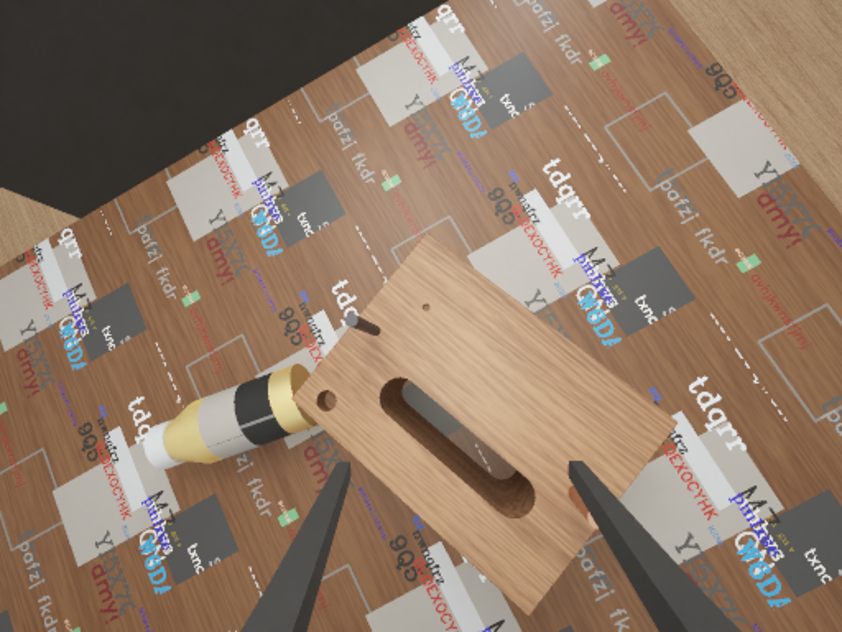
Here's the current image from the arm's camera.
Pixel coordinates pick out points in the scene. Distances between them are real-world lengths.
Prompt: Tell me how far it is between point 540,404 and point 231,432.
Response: about 18.4 cm

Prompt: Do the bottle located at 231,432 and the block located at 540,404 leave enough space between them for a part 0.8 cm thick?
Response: yes

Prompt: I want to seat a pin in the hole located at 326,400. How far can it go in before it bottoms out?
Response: about 1.3 cm

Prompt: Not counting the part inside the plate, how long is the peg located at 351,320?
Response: about 4.5 cm

